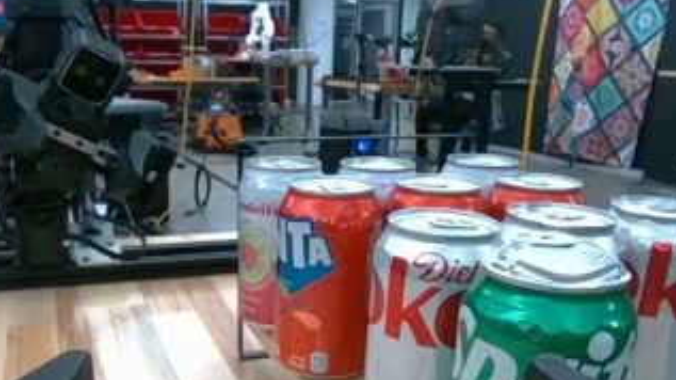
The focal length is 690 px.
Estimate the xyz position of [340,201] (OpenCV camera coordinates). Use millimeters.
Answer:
(0, 8, 418)

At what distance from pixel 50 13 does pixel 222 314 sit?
0.317 meters

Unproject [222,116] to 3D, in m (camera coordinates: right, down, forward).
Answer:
(-0.856, -0.530, 5.045)

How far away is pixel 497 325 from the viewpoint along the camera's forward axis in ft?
0.905

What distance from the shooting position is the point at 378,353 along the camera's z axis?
14.05 inches

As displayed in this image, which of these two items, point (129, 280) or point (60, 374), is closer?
point (60, 374)

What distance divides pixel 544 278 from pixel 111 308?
19.45 inches

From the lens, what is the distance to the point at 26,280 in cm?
72.5

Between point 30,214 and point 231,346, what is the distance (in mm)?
296

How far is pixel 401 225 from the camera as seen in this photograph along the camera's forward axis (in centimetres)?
35.2

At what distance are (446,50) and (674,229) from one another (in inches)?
172.23

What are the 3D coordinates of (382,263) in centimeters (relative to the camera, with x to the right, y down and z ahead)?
(2.2, 3.8, 35.2)

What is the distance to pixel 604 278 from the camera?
27.8 cm

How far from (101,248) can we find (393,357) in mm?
542

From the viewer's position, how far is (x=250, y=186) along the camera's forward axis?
49.2 centimetres

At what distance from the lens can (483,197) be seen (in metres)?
0.437

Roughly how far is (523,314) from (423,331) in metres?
0.074

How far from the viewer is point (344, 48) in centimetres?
523.5

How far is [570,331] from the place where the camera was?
26.6 cm
